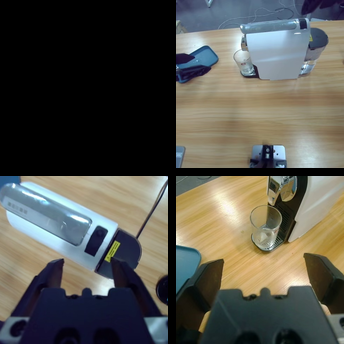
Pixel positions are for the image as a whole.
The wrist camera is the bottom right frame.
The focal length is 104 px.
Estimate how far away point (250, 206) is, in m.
0.385
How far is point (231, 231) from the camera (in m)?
0.344
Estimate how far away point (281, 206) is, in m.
0.235
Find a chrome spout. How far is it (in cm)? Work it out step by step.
Position in the image: (282, 186)
Endpoints: (267, 190), (296, 190)
Size in the image = 296 − 267 = 29 px
Real size ≈ 5.3 cm
Depth = focal length × real size ÷ size in the image = 104 × 5.3 ÷ 29 = 19.0 cm
